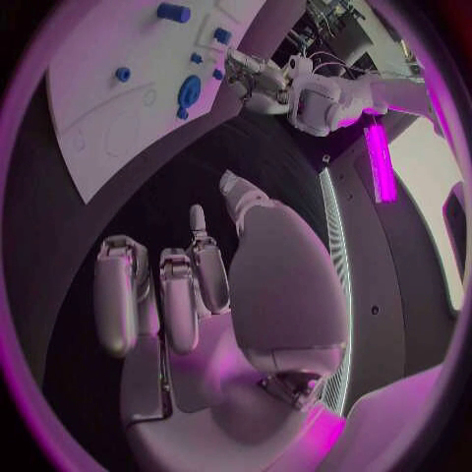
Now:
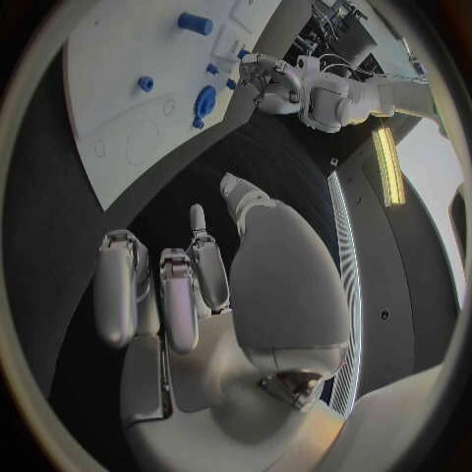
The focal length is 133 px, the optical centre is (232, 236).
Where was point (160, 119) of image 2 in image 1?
[141, 109]
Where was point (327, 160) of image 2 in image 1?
[319, 157]
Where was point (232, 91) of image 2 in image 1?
[219, 82]
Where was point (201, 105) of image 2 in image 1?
[184, 95]
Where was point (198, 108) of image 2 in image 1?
[181, 98]
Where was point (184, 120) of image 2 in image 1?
[167, 110]
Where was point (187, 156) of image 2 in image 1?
[172, 148]
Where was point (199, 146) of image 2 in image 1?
[184, 137]
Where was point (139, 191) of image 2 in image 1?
[122, 182]
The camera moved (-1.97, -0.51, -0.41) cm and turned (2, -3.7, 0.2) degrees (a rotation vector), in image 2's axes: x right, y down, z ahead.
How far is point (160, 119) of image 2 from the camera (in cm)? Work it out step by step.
Match in image 1: (141, 109)
Lens distortion: too large to triangulate
Estimated depth ≈ 16.1 cm
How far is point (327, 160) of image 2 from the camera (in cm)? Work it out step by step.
Match in image 1: (319, 157)
Lens distortion: too large to triangulate
Estimated depth ≈ 223.2 cm
